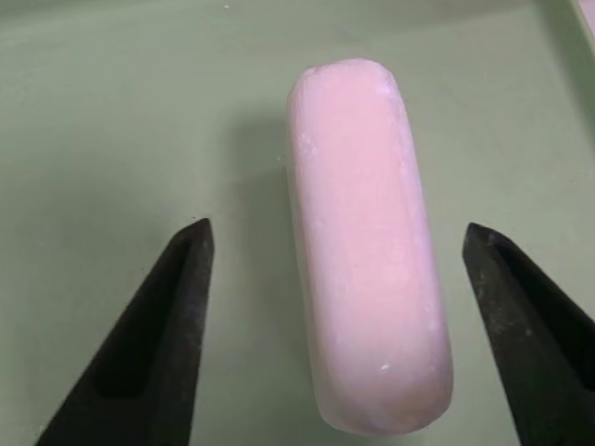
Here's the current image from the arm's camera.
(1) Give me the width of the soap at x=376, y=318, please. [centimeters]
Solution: 3 centimeters.
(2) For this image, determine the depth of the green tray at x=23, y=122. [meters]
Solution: 0.18 meters.
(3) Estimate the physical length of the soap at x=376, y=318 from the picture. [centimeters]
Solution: 8 centimeters.
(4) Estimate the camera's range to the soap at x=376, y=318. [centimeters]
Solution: 11 centimeters.
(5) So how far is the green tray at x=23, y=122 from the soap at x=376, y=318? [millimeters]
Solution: 146 millimeters.
